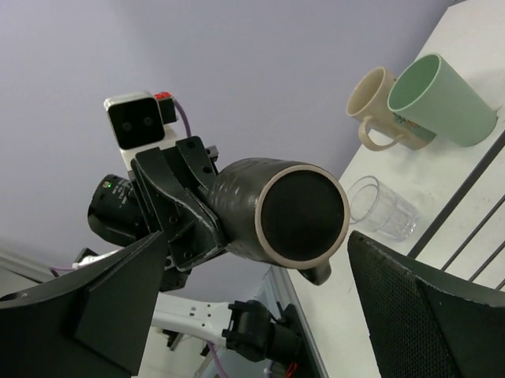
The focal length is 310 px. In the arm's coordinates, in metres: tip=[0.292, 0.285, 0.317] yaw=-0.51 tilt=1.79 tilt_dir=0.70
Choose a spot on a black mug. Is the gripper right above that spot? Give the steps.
Black mug: pixel (272, 213)
Spot straight below the gripper: (255, 231)
Error right in the image ≈ 0.014 m
Error up in the image ≈ -0.003 m
Image right, in the arm's axes = (cos(yaw), sin(yaw)) = (cos(-0.51), sin(-0.51)) = (0.873, -0.488)
Image up, in the arm's axes = (-sin(yaw), cos(yaw)) = (0.488, 0.873)
Move = error right × image right + error up × image up = 0.014 × (0.873, -0.488) + (-0.003) × (0.488, 0.873) = (0.011, -0.009) m
Goal = tip + move = (0.292, 0.285) + (0.011, -0.009) = (0.303, 0.276) m
Length of the move = √(0.011² + (-0.009)²) = 0.014 m
Lined up (within 0.02 m)? 0.014 < 0.02, so yes
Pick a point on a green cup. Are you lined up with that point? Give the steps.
Green cup: pixel (442, 98)
Spot straight below the gripper: (255, 231)
Error right in the image ≈ 0.138 m
Error up in the image ≈ 0.274 m
Image right, in the arm's axes = (cos(yaw), sin(yaw)) = (cos(-0.51), sin(-0.51)) = (0.873, -0.488)
Image up, in the arm's axes = (-sin(yaw), cos(yaw)) = (0.488, 0.873)
Move = error right × image right + error up × image up = 0.138 × (0.873, -0.488) + 0.274 × (0.488, 0.873) = (0.254, 0.172) m
Goal = tip + move = (0.292, 0.285) + (0.254, 0.172) = (0.546, 0.457) m
Length of the move = √(0.254² + 0.172²) = 0.307 m
Lined up (within 0.02 m)? 0.307 ≥ 0.02, so no
